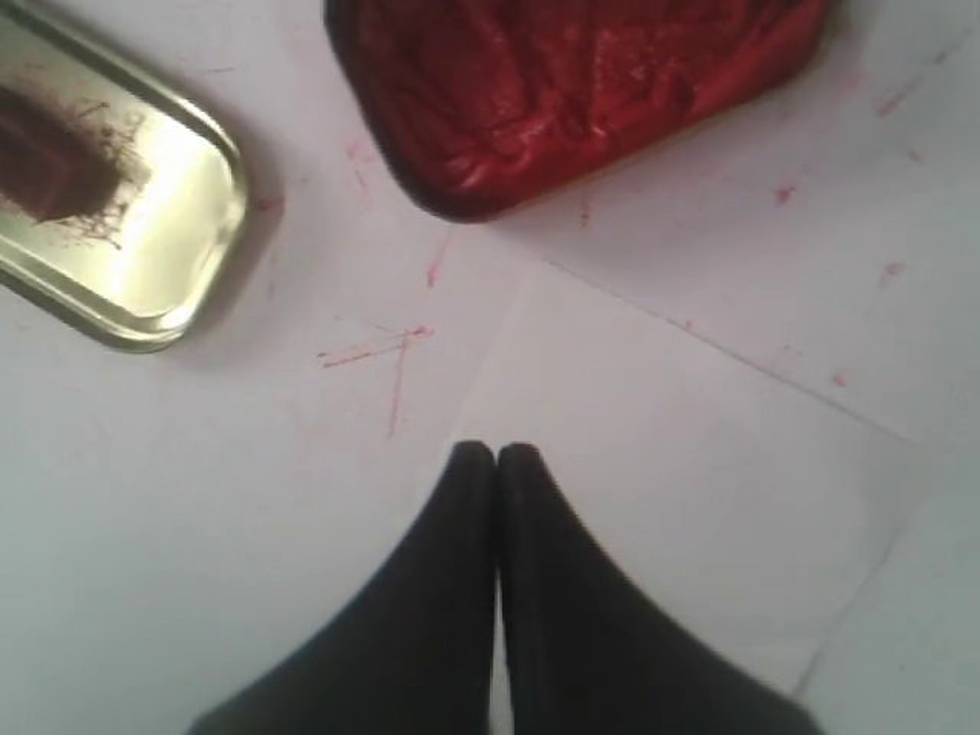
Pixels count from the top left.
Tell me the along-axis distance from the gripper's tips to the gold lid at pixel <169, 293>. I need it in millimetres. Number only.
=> 140
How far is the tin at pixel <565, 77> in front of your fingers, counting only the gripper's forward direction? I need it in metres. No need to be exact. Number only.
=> 0.13
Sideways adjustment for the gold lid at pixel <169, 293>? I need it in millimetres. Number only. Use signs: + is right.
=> -105
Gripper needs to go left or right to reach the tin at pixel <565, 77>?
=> right
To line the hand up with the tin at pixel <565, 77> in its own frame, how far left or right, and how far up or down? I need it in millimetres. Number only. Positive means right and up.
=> [22, 68]
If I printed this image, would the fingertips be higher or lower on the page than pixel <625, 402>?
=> lower
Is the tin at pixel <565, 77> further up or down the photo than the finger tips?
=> up
